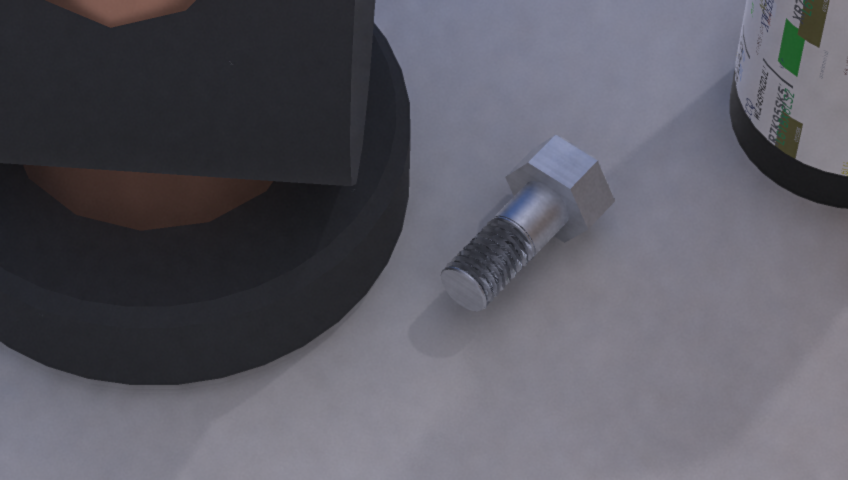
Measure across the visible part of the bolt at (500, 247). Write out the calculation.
Physical size ≈ 5.5 cm
Opposite edges: (451, 297), (593, 156)
Apparent size = √((593 - 451)² + (297 - 156)²) = 200 px
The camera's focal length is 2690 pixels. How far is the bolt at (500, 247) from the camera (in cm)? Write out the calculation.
Distance from the camera = focal length × physical size / apparent size = 2690 × 5.5 / 200 = 74.0 cm
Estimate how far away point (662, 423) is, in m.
0.719
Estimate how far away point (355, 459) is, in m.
0.710
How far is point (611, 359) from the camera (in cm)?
73.1
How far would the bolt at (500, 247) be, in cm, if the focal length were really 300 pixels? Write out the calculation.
Distance from the camera = focal length × physical size / apparent size = 300 × 5.5 / 200 = 8.2 cm
